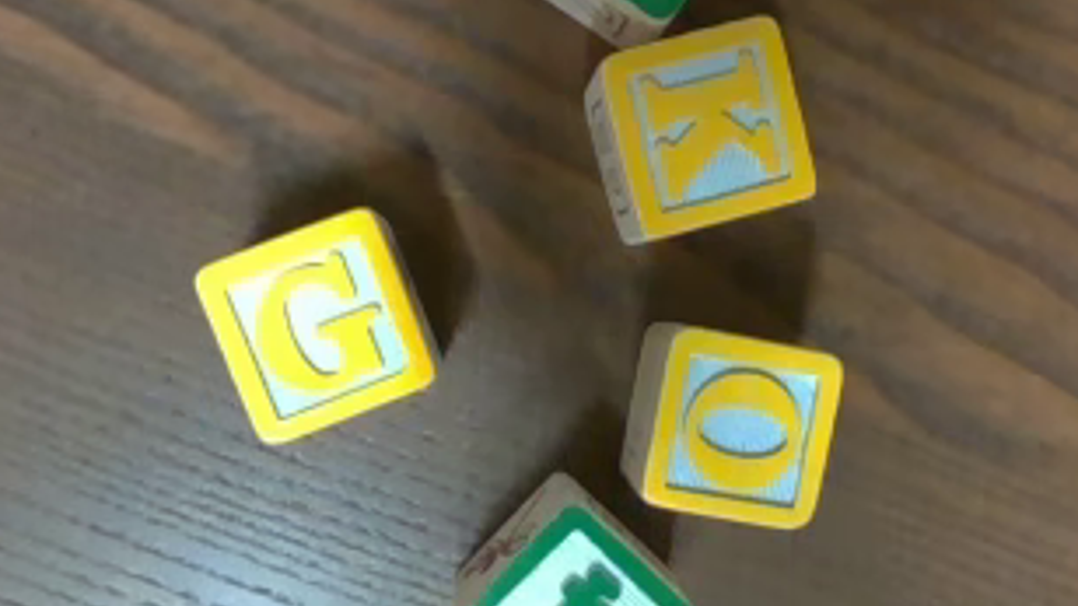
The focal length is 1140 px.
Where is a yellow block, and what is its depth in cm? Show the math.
Position in the image: (306, 299)
Opposite edges: (283, 235), (354, 414)
Span in pixels = √((354 - 283)² + (414 - 235)²) = 193 px
Actual span ≈ 3.0 cm
Depth = focal length · actual span / span in pixels = 1140 · 3.0 / 193 = 17.7 cm
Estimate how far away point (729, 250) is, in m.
0.215
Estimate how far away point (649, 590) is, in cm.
18.9
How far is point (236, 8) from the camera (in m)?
0.201
